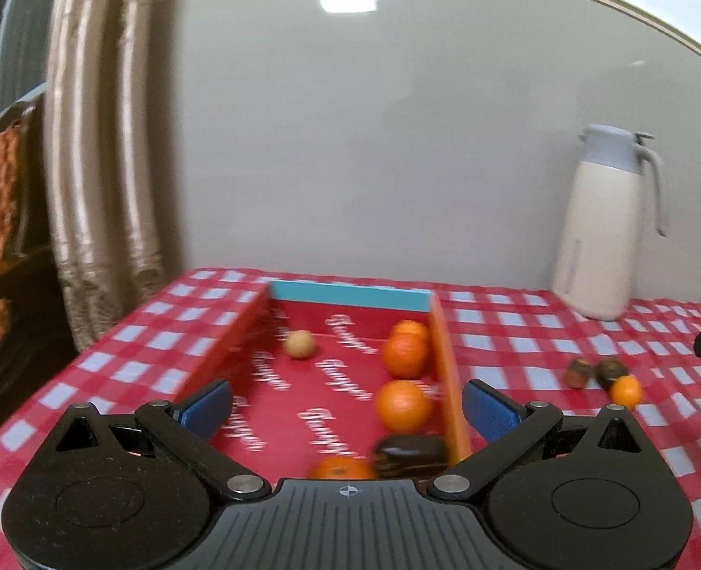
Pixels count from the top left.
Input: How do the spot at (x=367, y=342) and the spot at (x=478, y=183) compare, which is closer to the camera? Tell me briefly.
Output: The spot at (x=367, y=342), by the look of it.
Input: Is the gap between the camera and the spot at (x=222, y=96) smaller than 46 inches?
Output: yes
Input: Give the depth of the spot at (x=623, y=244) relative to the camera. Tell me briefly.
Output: Maybe 14.0 inches.
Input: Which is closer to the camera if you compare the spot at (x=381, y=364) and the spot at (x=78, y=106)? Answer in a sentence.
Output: The spot at (x=381, y=364) is closer to the camera.
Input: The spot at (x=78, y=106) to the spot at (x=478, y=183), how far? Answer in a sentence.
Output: That's roughly 25.2 inches.
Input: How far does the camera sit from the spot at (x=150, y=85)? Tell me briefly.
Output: About 19.5 inches from the camera.
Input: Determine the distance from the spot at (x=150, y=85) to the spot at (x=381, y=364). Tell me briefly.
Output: About 24.5 inches apart.
